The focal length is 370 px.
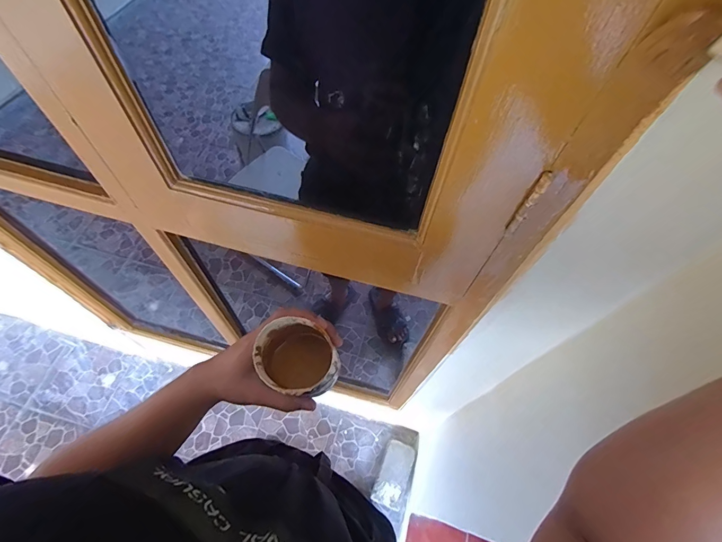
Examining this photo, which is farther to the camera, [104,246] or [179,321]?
[104,246]

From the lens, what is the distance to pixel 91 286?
1.05 meters

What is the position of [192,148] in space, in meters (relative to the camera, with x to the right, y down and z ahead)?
(-0.990, -0.719, 2.169)

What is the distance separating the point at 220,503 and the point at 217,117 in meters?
2.49

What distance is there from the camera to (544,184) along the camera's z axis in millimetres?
291

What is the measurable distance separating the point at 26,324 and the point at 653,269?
2204 mm

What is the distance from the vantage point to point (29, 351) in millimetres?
1534

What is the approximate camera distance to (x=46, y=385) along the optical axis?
1.47 metres

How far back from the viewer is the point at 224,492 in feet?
1.02

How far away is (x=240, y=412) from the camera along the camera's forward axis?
1.45 metres

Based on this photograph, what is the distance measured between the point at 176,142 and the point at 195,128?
164 millimetres

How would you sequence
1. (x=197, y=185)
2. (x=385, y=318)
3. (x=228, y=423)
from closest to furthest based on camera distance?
(x=197, y=185) < (x=228, y=423) < (x=385, y=318)

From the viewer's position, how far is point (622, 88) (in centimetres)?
22.3

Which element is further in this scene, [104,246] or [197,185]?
[104,246]

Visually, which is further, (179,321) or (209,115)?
(209,115)

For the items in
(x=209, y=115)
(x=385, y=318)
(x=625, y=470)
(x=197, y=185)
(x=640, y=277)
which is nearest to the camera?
(x=625, y=470)

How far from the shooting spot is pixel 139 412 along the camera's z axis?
383 millimetres

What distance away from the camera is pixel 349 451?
1400 mm

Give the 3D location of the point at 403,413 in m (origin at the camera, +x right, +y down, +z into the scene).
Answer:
(0.171, 0.572, 1.476)

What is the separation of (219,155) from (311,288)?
1.06m

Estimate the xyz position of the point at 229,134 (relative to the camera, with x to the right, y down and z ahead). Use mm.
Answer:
(-806, -836, 2267)

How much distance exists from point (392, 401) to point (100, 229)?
1.75 meters

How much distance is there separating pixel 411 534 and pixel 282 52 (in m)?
1.42
